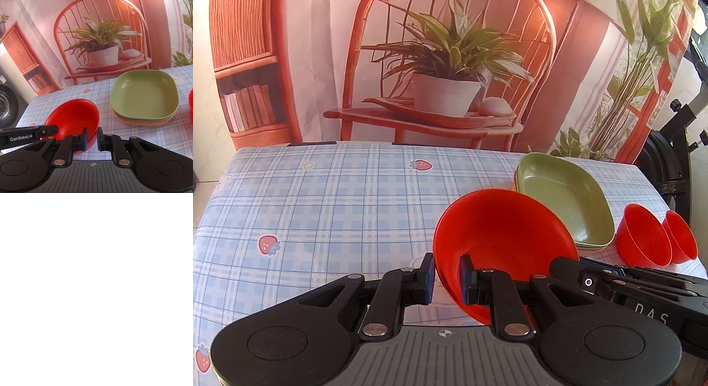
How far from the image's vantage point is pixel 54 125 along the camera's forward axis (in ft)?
0.547

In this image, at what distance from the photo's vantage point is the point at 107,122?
249 mm

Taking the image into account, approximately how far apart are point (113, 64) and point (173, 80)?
329mm

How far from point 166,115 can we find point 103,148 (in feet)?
0.543

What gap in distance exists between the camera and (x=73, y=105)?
202 mm

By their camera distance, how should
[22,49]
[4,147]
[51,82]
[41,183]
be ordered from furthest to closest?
1. [51,82]
2. [22,49]
3. [4,147]
4. [41,183]

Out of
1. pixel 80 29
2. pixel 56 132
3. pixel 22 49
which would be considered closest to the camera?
pixel 56 132

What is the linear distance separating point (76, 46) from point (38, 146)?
0.478 m

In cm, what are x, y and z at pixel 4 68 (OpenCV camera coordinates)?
(-105.1, -35.4, 91.8)

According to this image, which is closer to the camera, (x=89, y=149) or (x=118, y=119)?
(x=89, y=149)

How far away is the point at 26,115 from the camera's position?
15.92 inches

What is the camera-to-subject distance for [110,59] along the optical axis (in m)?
0.487

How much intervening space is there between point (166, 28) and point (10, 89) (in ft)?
4.910

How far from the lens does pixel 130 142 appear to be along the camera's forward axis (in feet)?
0.271

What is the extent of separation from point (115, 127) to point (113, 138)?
5.82 inches

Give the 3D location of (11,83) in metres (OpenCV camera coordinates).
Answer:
(-1.032, -0.174, 1.055)

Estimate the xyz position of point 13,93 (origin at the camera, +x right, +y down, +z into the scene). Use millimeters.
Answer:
(-984, -54, 1063)

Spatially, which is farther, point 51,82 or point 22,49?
point 51,82

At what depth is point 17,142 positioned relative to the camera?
0.302 ft

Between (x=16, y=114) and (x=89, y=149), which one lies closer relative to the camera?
(x=89, y=149)

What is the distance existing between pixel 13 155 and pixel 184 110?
0.956 ft

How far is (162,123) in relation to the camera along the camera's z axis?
0.173 meters

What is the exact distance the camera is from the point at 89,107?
0.609 ft
